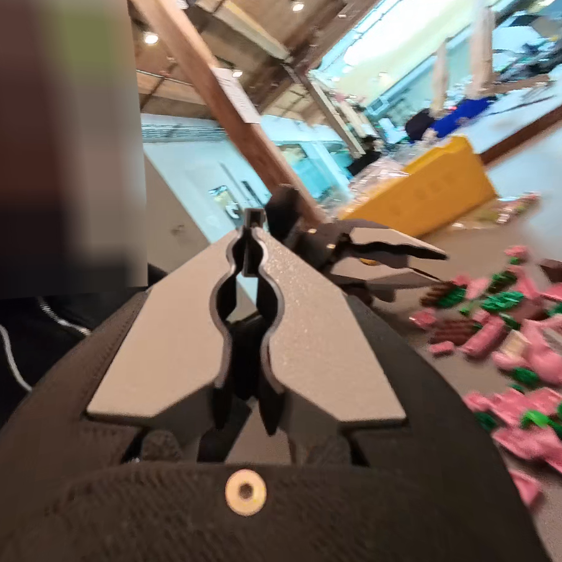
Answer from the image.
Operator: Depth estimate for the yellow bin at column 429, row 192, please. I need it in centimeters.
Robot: 57 centimeters
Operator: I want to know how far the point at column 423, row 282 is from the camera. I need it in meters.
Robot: 0.33 meters
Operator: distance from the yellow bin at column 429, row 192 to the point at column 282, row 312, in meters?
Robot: 0.56 meters
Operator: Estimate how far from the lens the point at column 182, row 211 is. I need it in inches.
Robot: 173 inches
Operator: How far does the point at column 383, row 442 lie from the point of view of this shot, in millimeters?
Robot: 64 millimeters
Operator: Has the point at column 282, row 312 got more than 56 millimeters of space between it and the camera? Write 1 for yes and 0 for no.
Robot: 1
